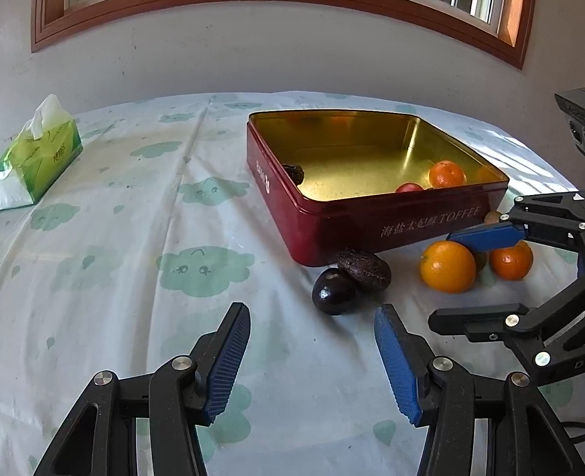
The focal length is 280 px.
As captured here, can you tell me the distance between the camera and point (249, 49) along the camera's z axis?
0.554 metres

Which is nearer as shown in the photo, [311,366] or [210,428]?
[210,428]

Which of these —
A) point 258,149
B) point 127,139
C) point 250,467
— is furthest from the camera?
point 127,139

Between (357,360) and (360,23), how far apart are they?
723 mm

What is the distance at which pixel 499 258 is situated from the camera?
179 millimetres

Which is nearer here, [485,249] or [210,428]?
[210,428]

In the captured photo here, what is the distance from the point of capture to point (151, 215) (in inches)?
8.46

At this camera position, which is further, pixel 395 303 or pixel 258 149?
pixel 258 149

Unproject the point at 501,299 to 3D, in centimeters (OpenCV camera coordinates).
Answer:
(16.0, 4.9, 16.8)

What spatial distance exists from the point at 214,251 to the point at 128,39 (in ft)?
2.217

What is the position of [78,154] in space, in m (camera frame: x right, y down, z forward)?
(-0.307, -0.117, 0.299)

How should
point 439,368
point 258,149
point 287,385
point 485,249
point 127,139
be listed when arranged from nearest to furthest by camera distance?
point 439,368
point 287,385
point 485,249
point 258,149
point 127,139

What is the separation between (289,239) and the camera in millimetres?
189

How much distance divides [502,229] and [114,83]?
0.824 meters

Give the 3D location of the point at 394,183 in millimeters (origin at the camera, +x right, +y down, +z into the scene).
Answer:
(108, -58, 278)

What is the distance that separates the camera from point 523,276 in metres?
0.170

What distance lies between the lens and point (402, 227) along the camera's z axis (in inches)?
7.53

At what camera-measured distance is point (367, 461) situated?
0.095 m

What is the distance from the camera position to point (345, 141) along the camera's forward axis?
334 millimetres

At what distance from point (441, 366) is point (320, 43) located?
27.94 inches

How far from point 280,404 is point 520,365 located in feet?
0.515

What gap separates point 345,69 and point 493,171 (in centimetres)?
52.1

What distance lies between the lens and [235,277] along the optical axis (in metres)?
0.175
